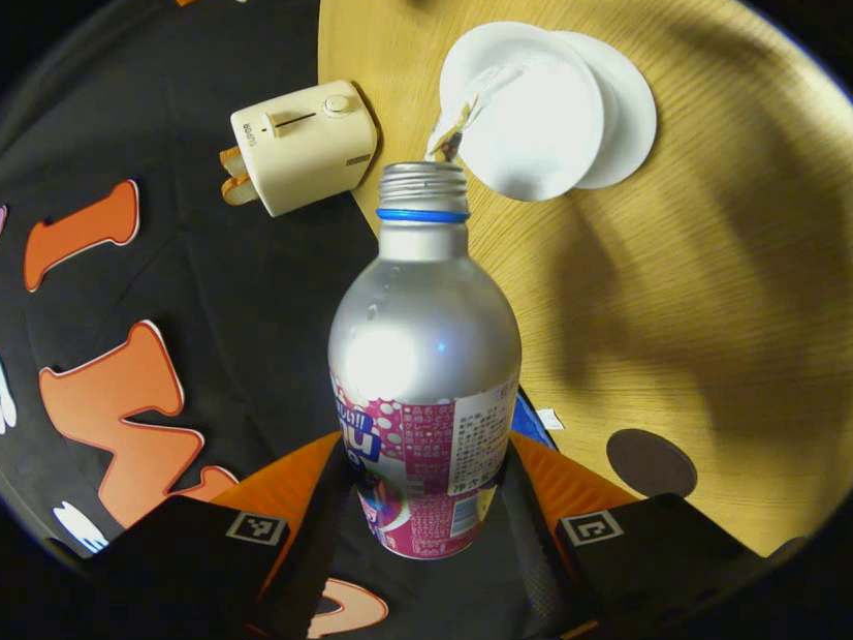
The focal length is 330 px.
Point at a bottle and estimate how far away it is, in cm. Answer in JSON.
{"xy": [425, 332], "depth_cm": 8.1}
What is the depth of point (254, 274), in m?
0.42
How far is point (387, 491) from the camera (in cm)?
9.5
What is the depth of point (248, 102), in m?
0.35
